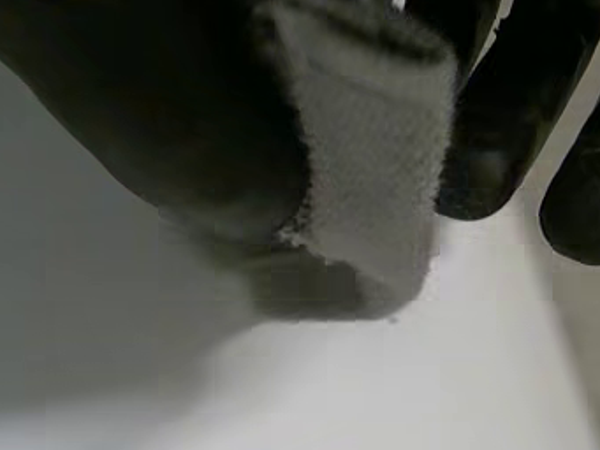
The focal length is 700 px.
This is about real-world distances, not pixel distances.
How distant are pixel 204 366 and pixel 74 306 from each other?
4.9 cm

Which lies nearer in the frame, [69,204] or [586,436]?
[69,204]

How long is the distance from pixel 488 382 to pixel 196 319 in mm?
267

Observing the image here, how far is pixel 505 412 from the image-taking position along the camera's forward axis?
0.437 meters

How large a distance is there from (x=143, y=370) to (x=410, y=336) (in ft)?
0.624

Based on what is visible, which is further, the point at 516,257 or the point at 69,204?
the point at 516,257

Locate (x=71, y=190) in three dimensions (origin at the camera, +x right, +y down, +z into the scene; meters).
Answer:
(-0.063, -0.009, 0.201)

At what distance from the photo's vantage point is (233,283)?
0.246 metres

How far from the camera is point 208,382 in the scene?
0.709 ft

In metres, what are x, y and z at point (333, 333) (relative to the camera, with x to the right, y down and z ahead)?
(0.014, 0.046, 0.291)

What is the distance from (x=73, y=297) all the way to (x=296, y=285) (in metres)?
0.110

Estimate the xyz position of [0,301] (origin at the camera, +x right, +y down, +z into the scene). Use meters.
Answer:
(-0.069, 0.018, 0.169)

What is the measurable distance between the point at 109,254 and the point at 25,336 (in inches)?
1.58

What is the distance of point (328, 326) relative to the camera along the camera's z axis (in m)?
0.291

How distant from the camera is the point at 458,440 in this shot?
1.174 feet

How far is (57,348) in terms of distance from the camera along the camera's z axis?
176 millimetres

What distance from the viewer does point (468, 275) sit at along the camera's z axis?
0.473 m

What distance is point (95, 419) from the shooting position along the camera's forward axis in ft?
0.579

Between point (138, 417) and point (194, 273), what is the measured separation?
0.056m

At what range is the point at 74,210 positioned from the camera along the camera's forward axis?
7.87 inches
